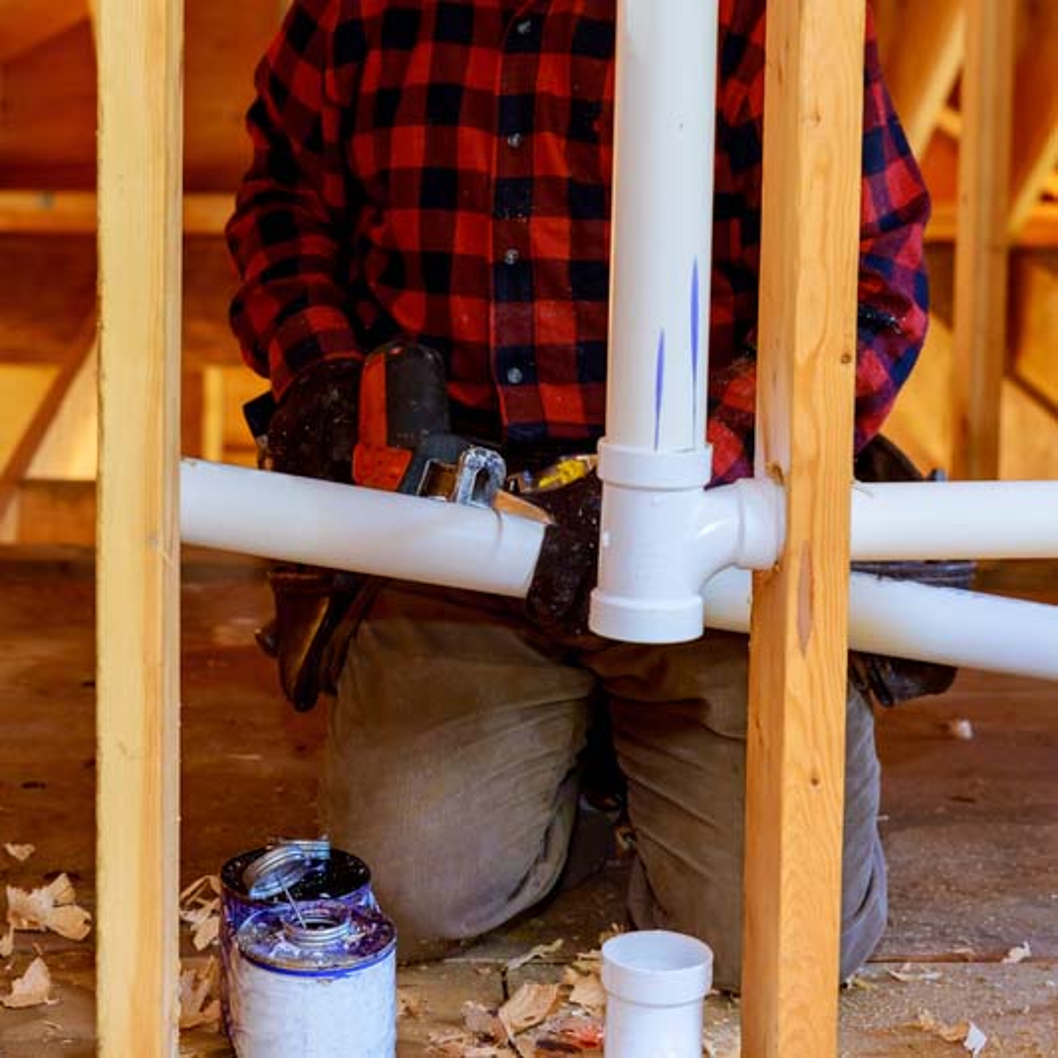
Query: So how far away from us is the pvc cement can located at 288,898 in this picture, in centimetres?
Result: 192
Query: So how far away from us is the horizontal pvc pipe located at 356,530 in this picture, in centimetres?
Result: 190
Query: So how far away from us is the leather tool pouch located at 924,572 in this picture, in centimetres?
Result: 219
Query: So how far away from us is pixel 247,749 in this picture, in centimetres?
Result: 271
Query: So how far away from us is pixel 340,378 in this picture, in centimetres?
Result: 221
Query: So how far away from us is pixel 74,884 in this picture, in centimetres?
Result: 230
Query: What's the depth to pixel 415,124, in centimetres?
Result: 224
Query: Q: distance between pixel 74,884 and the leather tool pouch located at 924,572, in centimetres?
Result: 68
